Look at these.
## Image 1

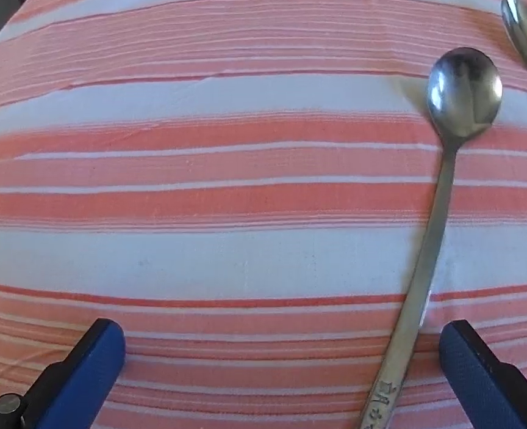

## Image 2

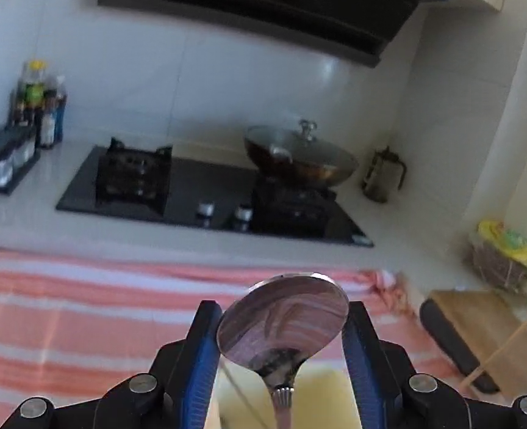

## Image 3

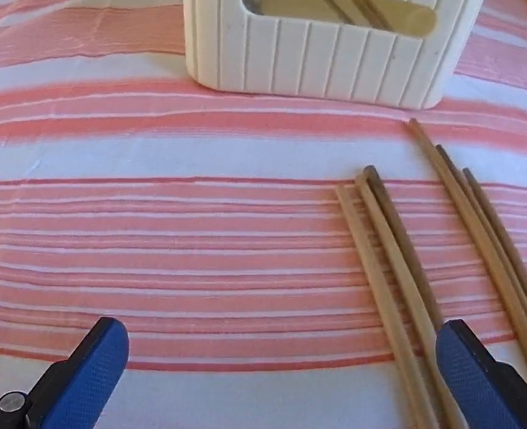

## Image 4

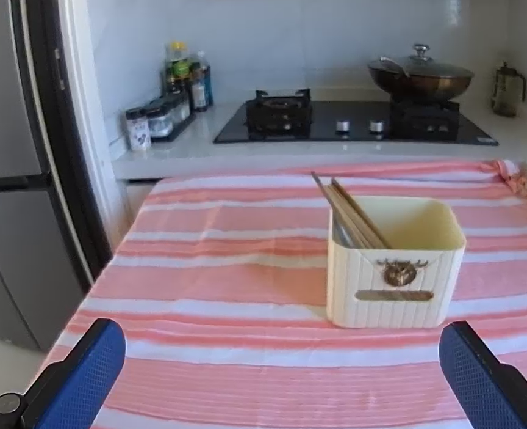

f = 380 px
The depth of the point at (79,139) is 814 mm.
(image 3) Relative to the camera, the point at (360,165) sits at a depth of 173 mm.
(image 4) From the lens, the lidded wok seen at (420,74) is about 864 mm away.
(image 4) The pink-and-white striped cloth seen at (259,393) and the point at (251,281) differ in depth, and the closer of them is the pink-and-white striped cloth seen at (259,393).
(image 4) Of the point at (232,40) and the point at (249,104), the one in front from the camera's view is the point at (249,104).
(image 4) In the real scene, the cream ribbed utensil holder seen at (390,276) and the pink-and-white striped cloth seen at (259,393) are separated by 196 mm, point to point.
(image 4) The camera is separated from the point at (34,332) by 1264 mm.
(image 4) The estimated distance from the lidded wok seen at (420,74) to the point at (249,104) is 486 mm.
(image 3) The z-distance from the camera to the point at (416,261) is 141 mm.
